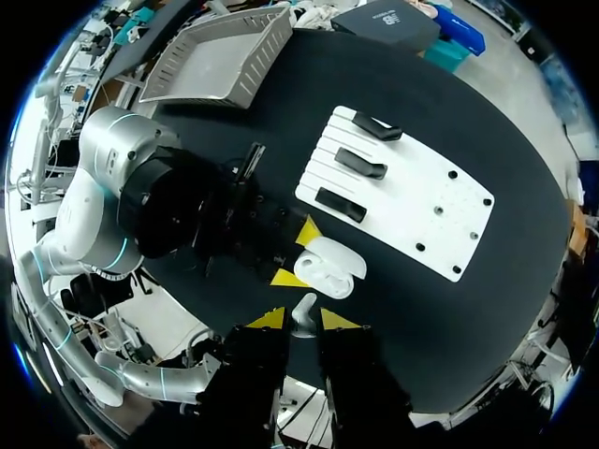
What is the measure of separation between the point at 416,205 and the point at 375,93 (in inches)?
7.41

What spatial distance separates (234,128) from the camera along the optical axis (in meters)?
0.30

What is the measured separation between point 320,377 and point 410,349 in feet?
0.65

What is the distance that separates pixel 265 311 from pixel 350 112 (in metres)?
0.37

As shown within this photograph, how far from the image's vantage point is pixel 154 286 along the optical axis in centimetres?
154.3

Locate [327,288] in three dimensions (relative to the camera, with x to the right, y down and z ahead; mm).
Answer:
(18, 42, 150)

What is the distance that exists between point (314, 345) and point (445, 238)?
0.970ft

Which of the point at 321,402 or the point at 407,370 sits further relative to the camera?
the point at 321,402

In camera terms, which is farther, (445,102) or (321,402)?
(321,402)

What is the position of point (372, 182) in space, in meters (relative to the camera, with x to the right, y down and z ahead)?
(0.097, -0.073, 0.257)

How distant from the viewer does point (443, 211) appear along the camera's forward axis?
234 mm

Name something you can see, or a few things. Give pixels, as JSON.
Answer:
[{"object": "white earbud", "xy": [303, 307]}]

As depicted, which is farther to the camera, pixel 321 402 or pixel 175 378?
pixel 321 402

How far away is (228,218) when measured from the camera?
154mm

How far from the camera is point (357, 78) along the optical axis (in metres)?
0.24

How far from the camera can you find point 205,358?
1.637 feet

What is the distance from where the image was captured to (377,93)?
0.24m

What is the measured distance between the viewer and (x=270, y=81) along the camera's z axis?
0.899 ft
